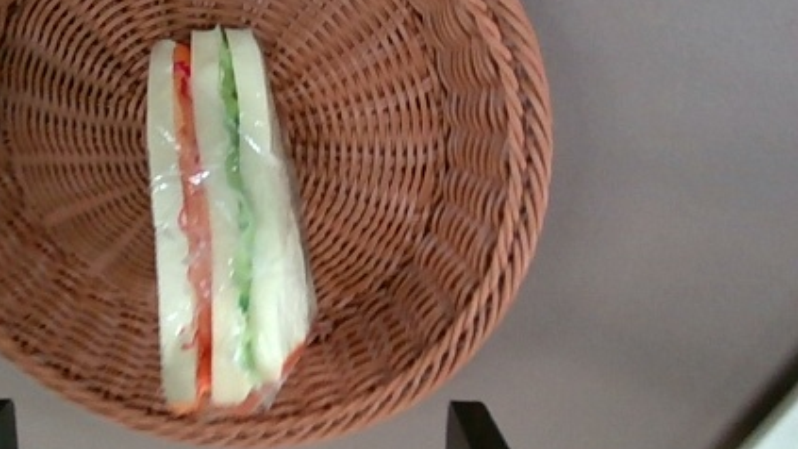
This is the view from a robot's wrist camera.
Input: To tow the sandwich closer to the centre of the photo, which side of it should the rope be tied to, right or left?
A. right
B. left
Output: A
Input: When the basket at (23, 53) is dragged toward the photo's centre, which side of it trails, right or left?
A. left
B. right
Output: A
